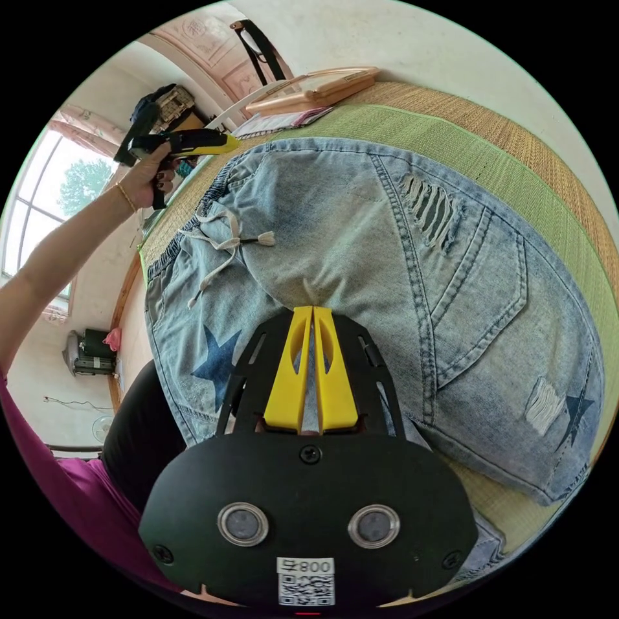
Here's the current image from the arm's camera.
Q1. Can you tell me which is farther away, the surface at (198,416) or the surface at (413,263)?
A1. The surface at (198,416)

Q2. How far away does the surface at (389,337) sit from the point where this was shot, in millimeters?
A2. 145mm

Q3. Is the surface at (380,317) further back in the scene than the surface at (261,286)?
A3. No

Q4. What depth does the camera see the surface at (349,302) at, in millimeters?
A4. 161mm

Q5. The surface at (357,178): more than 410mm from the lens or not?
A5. No

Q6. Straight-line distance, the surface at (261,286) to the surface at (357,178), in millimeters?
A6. 184mm

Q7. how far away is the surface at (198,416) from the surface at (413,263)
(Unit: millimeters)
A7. 324mm

